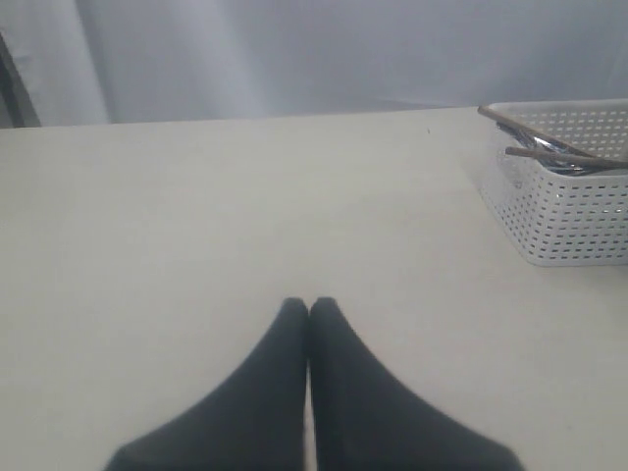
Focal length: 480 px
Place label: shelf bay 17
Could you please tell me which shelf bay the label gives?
Shelf bay 17
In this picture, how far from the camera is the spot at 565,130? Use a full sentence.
The z-distance from the camera to the spot at 565,130 is 49.6cm.
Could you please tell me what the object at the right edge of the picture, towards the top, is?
It is a white basket with small holes in its sides.
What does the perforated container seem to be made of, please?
White plastic
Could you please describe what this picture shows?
A mostly empty pale tabletop is seen from a gripper's camera, with a white basket holding some long items at the right and a pale sheet-like backdrop behind.
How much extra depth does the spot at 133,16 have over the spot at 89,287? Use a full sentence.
The depth gap between the spot at 89,287 and the farther spot at 133,16 is 22.4cm.
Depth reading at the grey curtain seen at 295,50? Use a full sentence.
From where the picture was taken, the grey curtain seen at 295,50 is about 66.2cm away.
